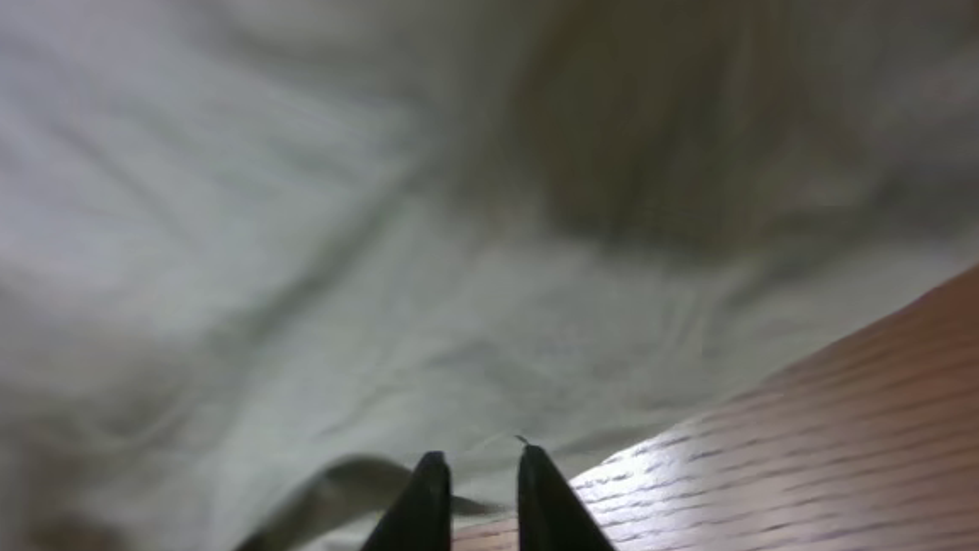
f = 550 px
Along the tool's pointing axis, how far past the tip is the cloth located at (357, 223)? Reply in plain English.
3.1 inches from the fingertips.
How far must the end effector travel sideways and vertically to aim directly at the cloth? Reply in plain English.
Move 1.4 inches to the left and 0.9 inches up to align with the cloth.
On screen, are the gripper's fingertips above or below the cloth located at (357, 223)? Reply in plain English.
In the shot, the gripper's fingertips are below the cloth located at (357, 223).
